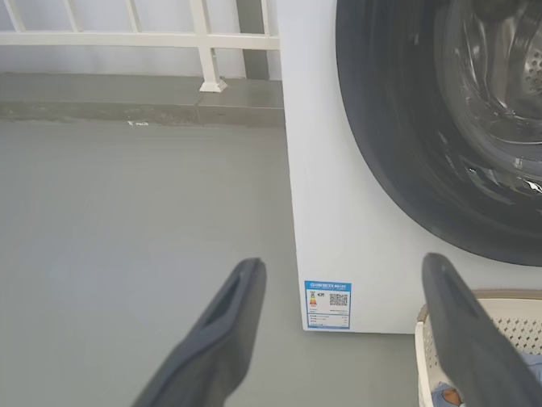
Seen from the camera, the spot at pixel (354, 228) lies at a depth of 45.8 centimetres.
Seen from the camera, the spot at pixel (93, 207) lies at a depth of 91.9 centimetres.
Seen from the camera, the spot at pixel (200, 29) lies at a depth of 106.7 centimetres.
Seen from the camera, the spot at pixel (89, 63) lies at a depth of 127.7 centimetres.
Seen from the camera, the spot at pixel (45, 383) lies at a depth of 59.7 centimetres.
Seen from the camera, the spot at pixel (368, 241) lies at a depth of 46.5 centimetres.
